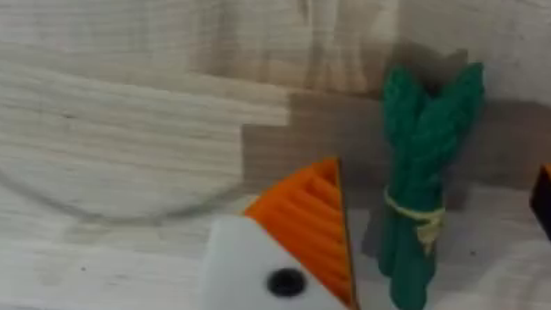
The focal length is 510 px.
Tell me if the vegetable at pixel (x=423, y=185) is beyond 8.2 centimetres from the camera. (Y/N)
Y
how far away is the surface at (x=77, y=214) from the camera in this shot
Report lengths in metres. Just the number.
0.225
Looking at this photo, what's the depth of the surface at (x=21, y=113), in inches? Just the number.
7.9
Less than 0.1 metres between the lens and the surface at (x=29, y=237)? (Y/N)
N
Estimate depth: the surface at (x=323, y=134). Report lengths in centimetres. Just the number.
19.5
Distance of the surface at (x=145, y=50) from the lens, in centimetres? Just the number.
18.3
